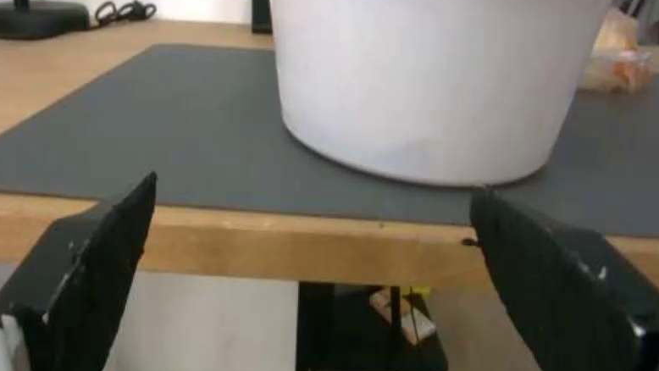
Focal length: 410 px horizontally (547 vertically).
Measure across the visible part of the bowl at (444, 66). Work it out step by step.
Real span ≈ 17.9 cm
Opposite edges: (275, 59), (583, 73)
Apparent span = √((583 - 275)² + (73 - 59)²) = 308 px
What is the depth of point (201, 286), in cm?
103.3
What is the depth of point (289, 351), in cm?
108.0
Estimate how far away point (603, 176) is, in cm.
26.4
